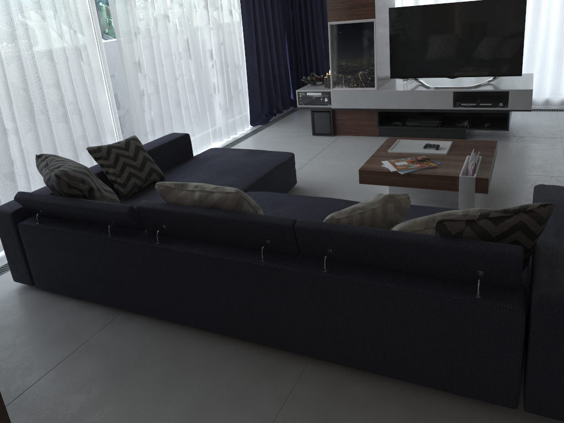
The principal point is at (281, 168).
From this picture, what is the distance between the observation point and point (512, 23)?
4.41m

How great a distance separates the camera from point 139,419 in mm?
1839

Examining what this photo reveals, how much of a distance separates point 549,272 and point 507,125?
10.5 feet

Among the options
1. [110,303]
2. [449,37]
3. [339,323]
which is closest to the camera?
[339,323]

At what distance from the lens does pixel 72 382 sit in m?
2.06

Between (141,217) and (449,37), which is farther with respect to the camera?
(449,37)

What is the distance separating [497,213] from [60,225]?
82.5 inches

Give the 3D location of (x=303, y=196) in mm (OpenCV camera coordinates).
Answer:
(131, 175, 3006)

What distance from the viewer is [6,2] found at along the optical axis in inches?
125

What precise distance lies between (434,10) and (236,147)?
7.95ft

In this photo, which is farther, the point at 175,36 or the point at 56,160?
the point at 175,36

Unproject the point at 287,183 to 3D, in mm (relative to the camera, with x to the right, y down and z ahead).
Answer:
(45, 117, 3785)

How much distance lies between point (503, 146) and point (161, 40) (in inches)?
131

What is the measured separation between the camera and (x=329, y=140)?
5.20 meters

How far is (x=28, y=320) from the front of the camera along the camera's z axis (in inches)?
99.7

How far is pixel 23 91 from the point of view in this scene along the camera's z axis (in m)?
3.35

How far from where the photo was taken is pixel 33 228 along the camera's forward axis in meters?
2.59

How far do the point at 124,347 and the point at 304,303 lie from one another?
0.92 metres

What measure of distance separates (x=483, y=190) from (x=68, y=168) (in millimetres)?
2352

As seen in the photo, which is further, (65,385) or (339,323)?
(65,385)

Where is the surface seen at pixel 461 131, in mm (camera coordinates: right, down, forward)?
(1763, -360, 4770)

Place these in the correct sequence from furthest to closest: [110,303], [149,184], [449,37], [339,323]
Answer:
1. [449,37]
2. [149,184]
3. [110,303]
4. [339,323]

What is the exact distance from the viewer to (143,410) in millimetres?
1881
